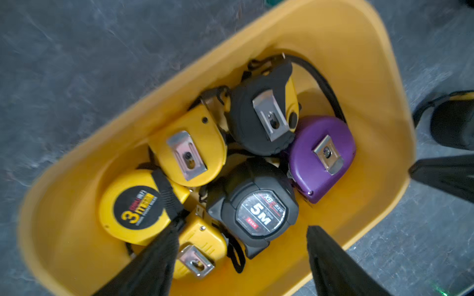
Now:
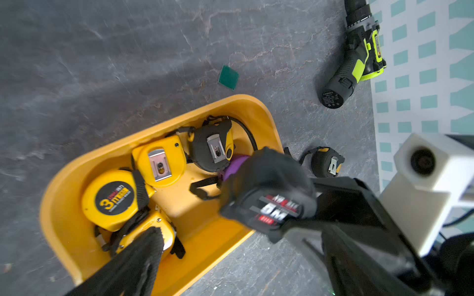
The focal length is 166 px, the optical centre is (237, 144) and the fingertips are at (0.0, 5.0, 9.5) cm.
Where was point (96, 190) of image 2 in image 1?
[112, 201]
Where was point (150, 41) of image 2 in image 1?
out of view
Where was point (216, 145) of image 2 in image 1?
[270, 111]
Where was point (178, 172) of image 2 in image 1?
[216, 163]
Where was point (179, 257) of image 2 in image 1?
[238, 270]
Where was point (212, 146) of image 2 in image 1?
[262, 113]
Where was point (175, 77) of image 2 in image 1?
[194, 10]
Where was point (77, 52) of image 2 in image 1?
[48, 3]
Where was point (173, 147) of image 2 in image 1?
[201, 125]
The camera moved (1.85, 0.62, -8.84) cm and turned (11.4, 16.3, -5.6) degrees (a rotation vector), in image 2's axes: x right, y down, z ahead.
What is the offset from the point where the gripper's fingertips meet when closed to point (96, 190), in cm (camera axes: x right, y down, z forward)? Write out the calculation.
In image 1: (112, 201)
Lens distortion: small
With the camera's turn undone = (112, 201) rotated by (-11.4, -16.3, 5.6) degrees = (-20, 249)
Parallax in x = -20 - 96 = -116 px
Pixels from centre = -20 - 237 = -257 px
Depth = (focal length * move right - pixels from centre * move ahead) / parallax = (166 * 1.85 - (-257) * (-8.84)) / (-116) = (307.1 - 2271.88) / (-116) = -1964.78 / (-116) = 16.9 cm
Right of the camera ≈ -14.5 cm
Down from the camera ≈ 4.4 cm
From the fingertips = (right, down, depth) - fingertips = (-14.5, 4.4, 16.9) - (0.0, 5.0, 9.5) = (-14.5, -0.6, 7.4) cm
Between the fingers? no
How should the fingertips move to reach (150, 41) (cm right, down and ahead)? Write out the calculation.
In image 1: out of view, so can't triangulate
Estimated depth ≈ 21.7 cm
Right of the camera ≈ -11.4 cm
Down from the camera ≈ -12.8 cm
From the fingertips = (right, down, depth) - fingertips = (-11.4, -12.8, 21.7) - (0.0, 5.0, 9.5) = (-11.4, -17.8, 12.2) cm
Between the fingers? no
